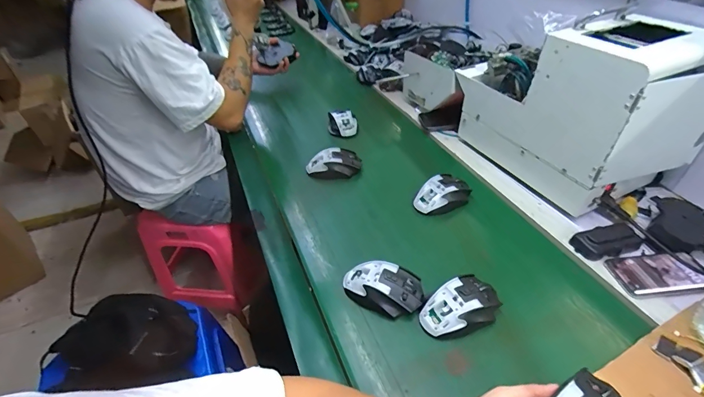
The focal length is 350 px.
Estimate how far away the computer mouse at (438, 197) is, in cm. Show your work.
Opposite edges: (413, 206), (466, 183)
Physical span ≈ 11.1 cm
Apparent span = √((466 − 413)² + (206 − 183)²) = 58 px
Depth = focal length × physical span / apparent span = 350 × 11.1 / 58 = 67.0 cm
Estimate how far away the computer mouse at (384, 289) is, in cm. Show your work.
Opposite edges: (349, 270), (421, 306)
Physical span ≈ 11.8 cm
Apparent span = √((421 − 349)² + (306 − 270)²) = 80 px
Depth = focal length × physical span / apparent span = 350 × 11.8 / 80 = 51.6 cm
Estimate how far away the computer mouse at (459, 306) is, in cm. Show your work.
Opposite edges: (420, 325), (495, 290)
Physical span ≈ 11.3 cm
Apparent span = √((495 − 420)² + (325 − 290)²) = 83 px
Depth = focal length × physical span / apparent span = 350 × 11.3 / 83 = 47.7 cm
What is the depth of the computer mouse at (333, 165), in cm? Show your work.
Opposite edges: (306, 165), (362, 165)
Physical span ≈ 12.0 cm
Apparent span = 362 − 306 = 56 px
Depth = focal length × physical span / apparent span = 350 × 12.0 / 56 = 75.0 cm
